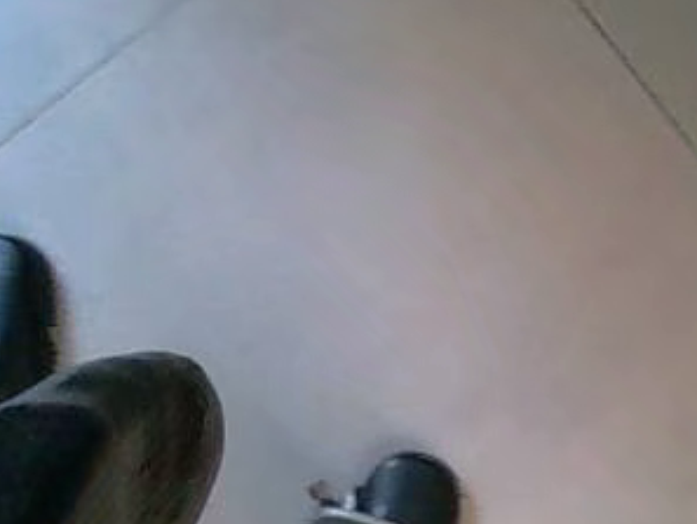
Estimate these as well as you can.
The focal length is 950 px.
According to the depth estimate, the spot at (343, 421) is 63.3 cm from the camera.
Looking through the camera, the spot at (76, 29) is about 65.2 cm away.
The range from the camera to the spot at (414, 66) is 63.1 cm.
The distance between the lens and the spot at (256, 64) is 64.4 cm.
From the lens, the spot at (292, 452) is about 63.8 cm away.
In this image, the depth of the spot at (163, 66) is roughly 65.2 cm.
